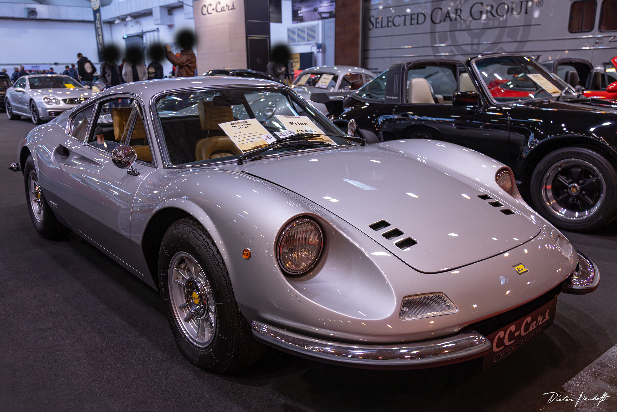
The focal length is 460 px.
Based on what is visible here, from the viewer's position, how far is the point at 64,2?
30.9 meters

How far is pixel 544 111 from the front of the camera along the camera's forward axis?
145 inches

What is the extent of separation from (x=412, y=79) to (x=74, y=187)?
3262mm

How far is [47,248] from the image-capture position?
11.1 ft

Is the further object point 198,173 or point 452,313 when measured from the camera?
point 198,173

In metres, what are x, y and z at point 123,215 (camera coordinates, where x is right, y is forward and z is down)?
(-0.88, 2.20, 0.04)

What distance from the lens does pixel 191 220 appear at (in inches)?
72.2

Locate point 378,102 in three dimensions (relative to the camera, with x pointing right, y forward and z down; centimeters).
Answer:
(72, 477, -107)

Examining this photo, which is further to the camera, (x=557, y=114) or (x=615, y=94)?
(x=615, y=94)

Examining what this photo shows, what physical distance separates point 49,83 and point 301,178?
11.6 meters

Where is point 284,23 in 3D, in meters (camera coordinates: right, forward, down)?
(-1.06, 20.17, -7.99)

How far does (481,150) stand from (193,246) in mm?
3016

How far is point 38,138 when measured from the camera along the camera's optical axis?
327 cm

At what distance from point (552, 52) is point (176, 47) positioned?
2044cm

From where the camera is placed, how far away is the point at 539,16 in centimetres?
739

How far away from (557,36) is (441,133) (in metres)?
4.53

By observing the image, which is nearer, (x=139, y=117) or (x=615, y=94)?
(x=139, y=117)

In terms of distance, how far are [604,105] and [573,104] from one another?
0.71ft

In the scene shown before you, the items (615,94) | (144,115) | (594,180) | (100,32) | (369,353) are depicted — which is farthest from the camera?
(100,32)

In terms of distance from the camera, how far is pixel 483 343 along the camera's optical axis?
57.7 inches

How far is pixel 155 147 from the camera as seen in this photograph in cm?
221

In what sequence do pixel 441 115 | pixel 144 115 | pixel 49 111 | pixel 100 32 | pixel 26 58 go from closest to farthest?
pixel 144 115
pixel 441 115
pixel 49 111
pixel 100 32
pixel 26 58

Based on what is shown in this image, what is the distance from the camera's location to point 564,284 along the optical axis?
71.8 inches
